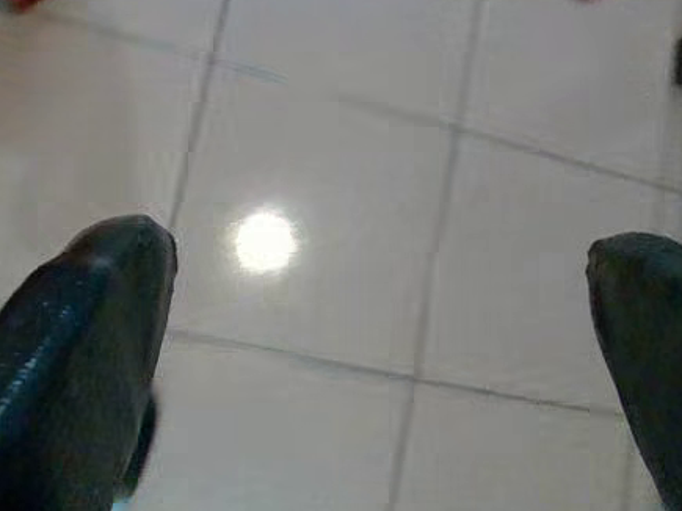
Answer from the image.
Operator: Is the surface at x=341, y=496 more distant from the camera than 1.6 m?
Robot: no
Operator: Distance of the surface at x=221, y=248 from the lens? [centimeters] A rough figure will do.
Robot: approx. 65 cm
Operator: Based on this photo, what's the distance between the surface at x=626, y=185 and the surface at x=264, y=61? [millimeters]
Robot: approx. 477 mm
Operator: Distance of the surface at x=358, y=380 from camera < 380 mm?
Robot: no
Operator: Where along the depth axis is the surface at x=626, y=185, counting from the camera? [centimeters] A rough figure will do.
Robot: approx. 80 cm
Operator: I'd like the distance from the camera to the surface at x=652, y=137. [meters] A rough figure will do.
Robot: approx. 0.81 m
